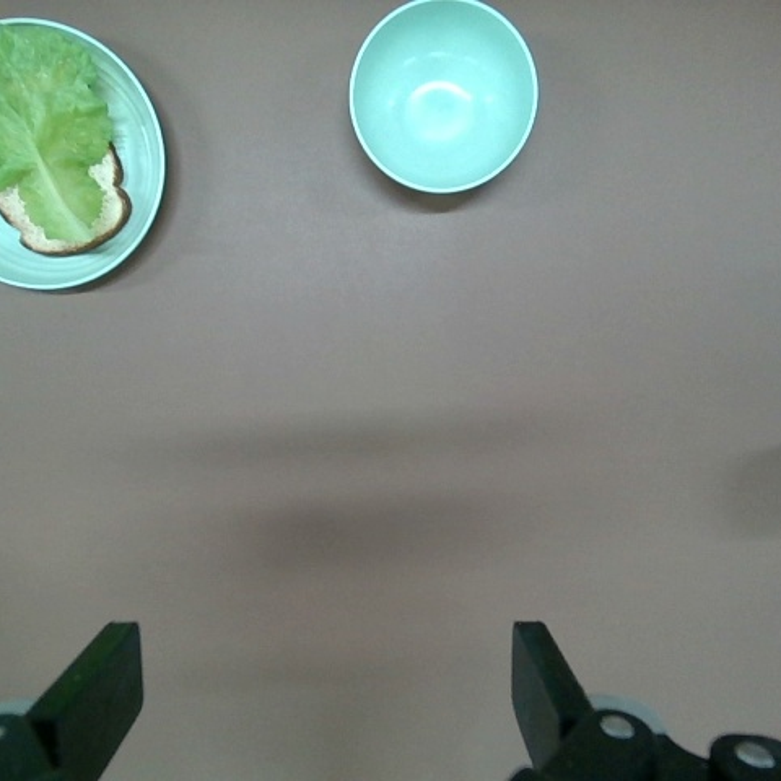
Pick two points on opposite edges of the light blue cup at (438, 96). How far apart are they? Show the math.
Real span ≈ 13.6 cm
Endpoints: (350, 96), (537, 96)
Span in pixels = 537 - 350 = 187 px
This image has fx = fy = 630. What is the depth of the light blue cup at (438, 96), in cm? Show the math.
Depth = focal length · real span / span in pixels = 630 · 13.6 / 187 = 45.8 cm
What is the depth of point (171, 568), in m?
0.560
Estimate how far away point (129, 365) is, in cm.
53.2
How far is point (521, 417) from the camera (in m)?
0.540
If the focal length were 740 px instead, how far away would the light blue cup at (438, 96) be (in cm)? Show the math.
Depth = focal length · real span / span in pixels = 740 · 13.6 / 187 = 53.8 cm
